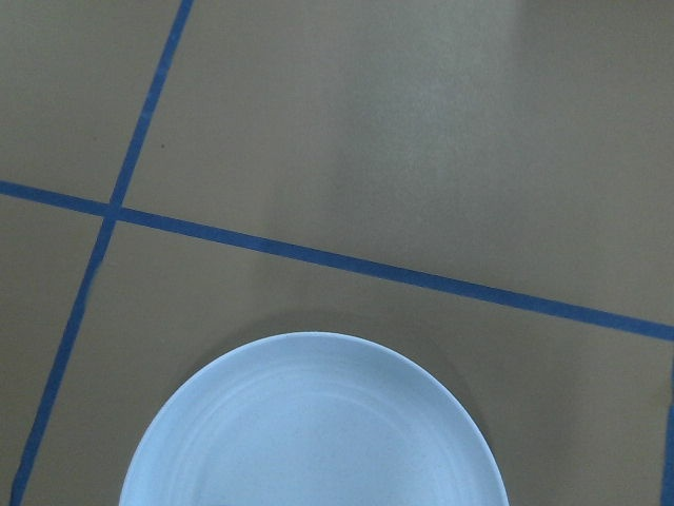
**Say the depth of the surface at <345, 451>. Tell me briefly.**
Roughly 0.311 meters.

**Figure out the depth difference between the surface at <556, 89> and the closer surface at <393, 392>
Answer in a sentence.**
The surface at <556, 89> is 0.047 meters farther back.

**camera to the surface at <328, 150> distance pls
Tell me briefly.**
Looks like 0.355 meters.

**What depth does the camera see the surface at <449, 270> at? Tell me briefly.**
Approximately 0.334 meters.

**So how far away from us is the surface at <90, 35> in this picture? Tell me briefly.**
Maybe 0.383 meters.

